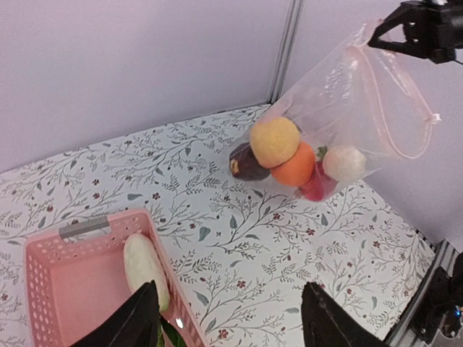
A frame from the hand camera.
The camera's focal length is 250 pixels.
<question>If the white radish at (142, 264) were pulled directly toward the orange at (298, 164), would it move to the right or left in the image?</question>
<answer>right</answer>
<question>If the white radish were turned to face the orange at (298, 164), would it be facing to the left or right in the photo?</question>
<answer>right</answer>
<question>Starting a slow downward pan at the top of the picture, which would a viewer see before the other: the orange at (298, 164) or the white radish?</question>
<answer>the orange</answer>
